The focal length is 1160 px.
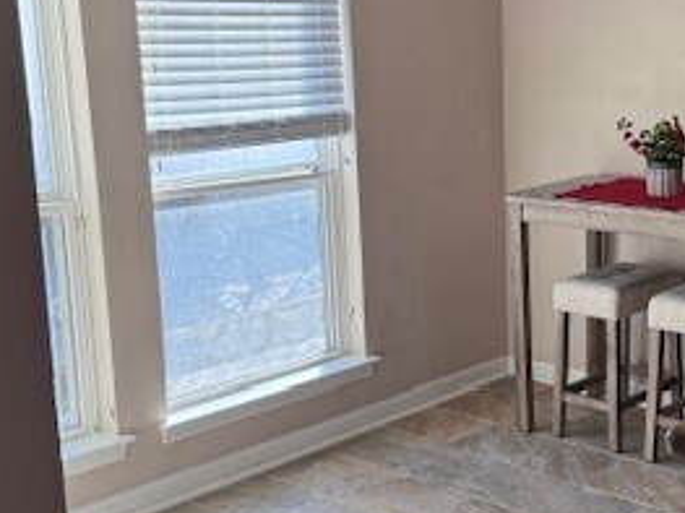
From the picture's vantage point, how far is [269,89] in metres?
3.81

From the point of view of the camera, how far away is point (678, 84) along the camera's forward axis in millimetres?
4064

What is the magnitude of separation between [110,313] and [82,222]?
278 mm

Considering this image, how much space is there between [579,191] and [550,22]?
76 centimetres

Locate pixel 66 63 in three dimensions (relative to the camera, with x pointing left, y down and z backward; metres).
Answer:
(0.76, -0.53, -3.33)

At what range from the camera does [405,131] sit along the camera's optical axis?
422 centimetres

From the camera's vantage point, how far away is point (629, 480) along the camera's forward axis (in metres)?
3.63

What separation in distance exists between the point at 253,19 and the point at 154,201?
67 centimetres

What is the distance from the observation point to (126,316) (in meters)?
3.53

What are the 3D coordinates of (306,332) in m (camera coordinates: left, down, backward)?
(0.12, 0.27, -4.12)

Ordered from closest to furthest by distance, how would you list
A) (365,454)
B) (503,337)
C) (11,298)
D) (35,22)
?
(11,298) < (35,22) < (365,454) < (503,337)

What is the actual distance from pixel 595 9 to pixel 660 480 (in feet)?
5.75

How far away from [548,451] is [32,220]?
271cm

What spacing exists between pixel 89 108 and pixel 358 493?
1435 mm

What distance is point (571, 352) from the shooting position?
4508 mm

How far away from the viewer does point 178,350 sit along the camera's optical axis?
3758 millimetres

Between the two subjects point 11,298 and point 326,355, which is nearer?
point 11,298

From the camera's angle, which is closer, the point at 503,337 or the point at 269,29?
the point at 269,29

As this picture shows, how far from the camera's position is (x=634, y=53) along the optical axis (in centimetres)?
416

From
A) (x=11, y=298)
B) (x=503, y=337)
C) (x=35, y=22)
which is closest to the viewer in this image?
(x=11, y=298)

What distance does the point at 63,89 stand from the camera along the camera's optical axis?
3349 mm

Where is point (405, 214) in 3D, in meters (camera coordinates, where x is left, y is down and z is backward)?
(-0.23, -0.15, -4.27)

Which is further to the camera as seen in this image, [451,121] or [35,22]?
[451,121]
